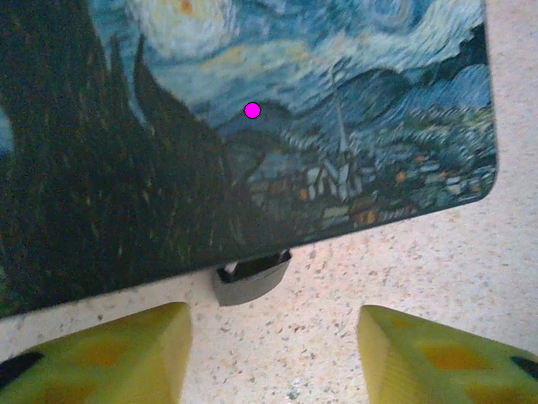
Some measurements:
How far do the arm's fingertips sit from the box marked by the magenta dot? 2.3 inches.
